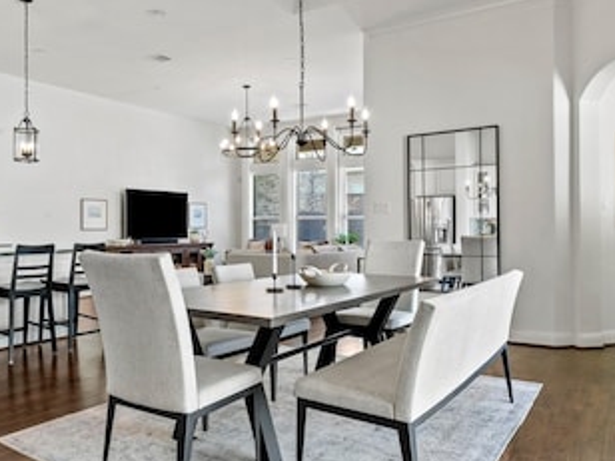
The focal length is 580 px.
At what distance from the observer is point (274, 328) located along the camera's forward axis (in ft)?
8.46

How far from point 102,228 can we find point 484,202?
19.9 ft

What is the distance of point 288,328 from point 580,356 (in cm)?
260

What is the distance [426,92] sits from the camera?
570 centimetres

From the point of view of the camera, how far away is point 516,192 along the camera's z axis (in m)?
5.30

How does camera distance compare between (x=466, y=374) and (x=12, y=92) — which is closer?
(x=466, y=374)

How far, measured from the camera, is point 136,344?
7.32ft

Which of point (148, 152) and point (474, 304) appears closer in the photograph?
point (474, 304)

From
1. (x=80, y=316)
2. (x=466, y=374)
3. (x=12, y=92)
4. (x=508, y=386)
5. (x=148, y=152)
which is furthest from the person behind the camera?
(x=148, y=152)

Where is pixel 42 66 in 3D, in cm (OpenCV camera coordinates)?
(-343, -211, 722)

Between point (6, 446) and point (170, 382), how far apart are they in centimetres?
125

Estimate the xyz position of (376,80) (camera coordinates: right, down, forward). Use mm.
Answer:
(679, -1529, 5989)

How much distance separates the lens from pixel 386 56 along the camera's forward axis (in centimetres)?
592

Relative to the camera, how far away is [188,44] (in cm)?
651

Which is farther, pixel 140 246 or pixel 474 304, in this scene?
pixel 140 246

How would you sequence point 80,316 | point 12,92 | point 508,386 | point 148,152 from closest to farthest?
point 508,386 < point 80,316 < point 12,92 < point 148,152

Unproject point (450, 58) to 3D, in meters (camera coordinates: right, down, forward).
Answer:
(1.32, -1.62, 5.59)

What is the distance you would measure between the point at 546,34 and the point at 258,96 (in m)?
5.06

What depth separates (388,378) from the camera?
2317 mm

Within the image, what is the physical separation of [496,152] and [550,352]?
5.82 ft

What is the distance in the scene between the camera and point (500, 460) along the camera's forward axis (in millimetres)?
2727

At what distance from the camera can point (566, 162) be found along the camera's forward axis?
513 cm

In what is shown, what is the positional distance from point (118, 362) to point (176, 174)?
8507 mm
